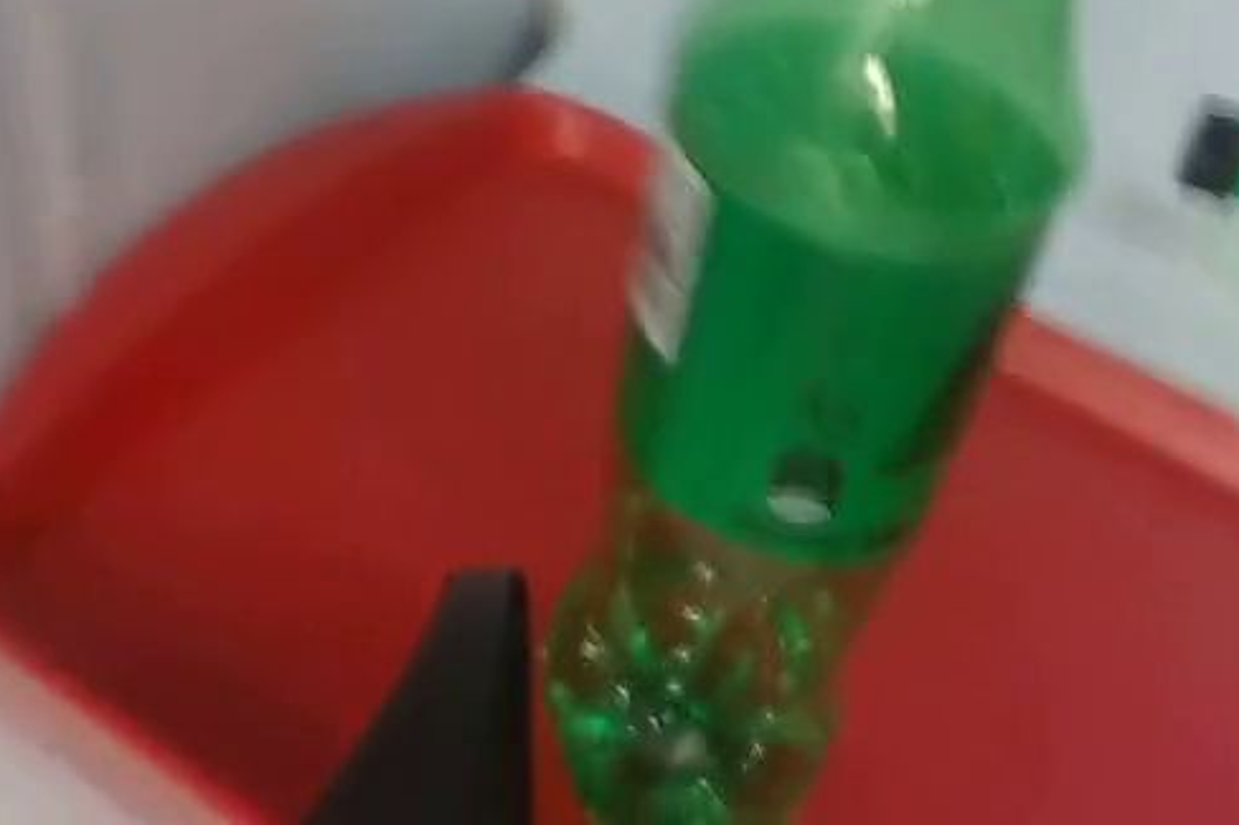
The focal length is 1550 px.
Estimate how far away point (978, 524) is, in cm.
39.8
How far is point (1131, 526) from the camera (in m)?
0.405
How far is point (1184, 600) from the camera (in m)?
0.389
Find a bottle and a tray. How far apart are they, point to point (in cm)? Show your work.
Bottle: pixel (834, 265), depth ≈ 20.8 cm
Tray: pixel (199, 445), depth ≈ 37.9 cm
Gap in the image plane ≈ 12.8 cm
Depth gap = 37.9 - 20.8 = 17.1 cm
Distance = √(gap in the image plane² + depth gap²) = √(12.8² + 17.1²) = 21.4 cm
